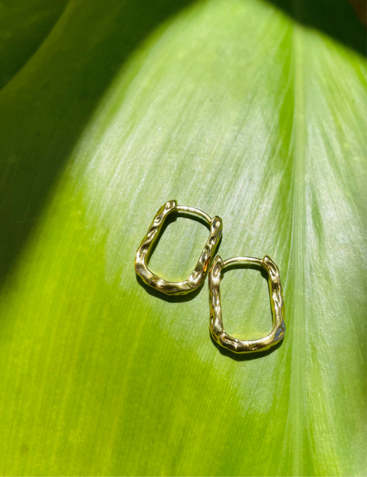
Q: Give the 3D distance separating the gold hoop earring @ (201,261) and the spot at pixel (215,128). Answer in cm. Digits only.
A: 2.5
Q: How far away does the gold hoop earring @ (201,261) sit from the point where this was shot, in cm? Digits only.
A: 7.8
Q: Please tell me the depth of the spot at pixel (215,128) as seen from the camera. Answer in cm. Digits only.
A: 8.2
Q: So how far away from us is the spot at pixel (76,360) in this picture, in cm? Digits only.
A: 7.1
Q: What's the length of the vector from the spot at pixel (302,179) to the spot at pixel (220,400), in cm? Digits only.
A: 4.1
